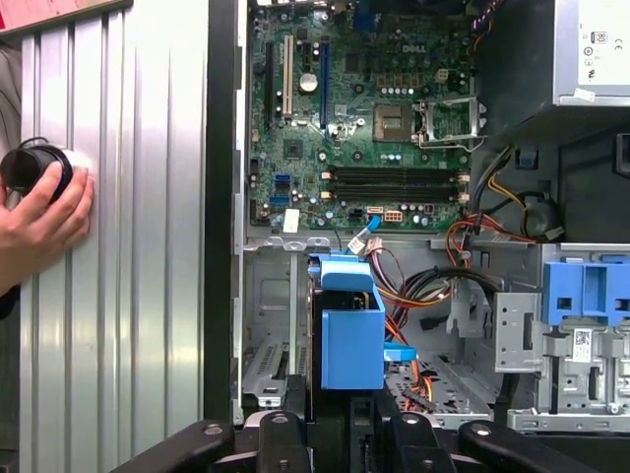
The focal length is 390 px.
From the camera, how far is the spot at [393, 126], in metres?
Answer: 0.432
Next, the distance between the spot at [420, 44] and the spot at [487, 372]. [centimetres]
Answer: 35.6
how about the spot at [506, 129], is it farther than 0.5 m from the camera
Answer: no
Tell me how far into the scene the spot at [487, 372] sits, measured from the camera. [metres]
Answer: 0.381
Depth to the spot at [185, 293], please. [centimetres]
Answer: 45.7
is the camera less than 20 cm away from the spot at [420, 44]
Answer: no
